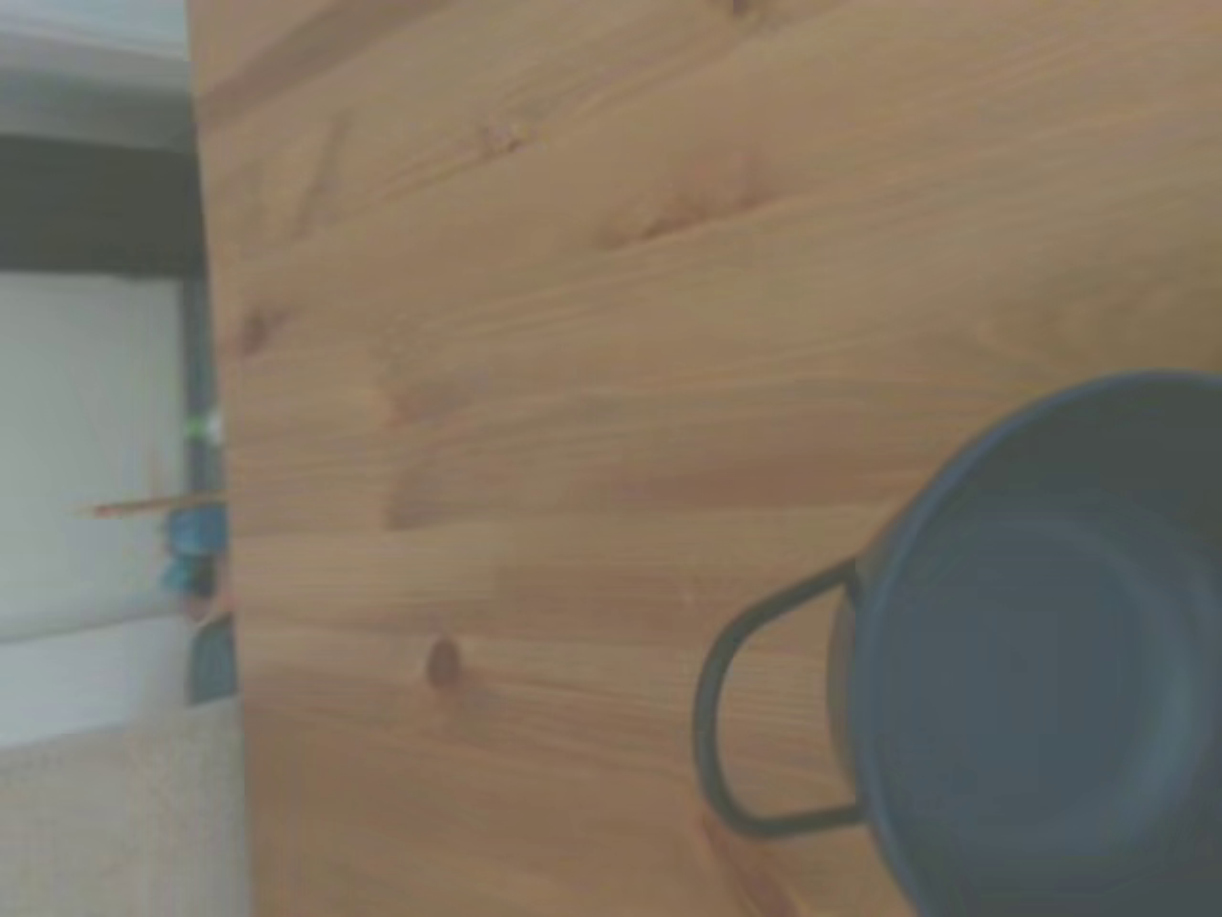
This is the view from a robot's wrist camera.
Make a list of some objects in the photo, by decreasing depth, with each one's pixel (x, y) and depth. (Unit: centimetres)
blue object: [180, 575], 193.4 cm
blue object: [201, 530], 179.4 cm

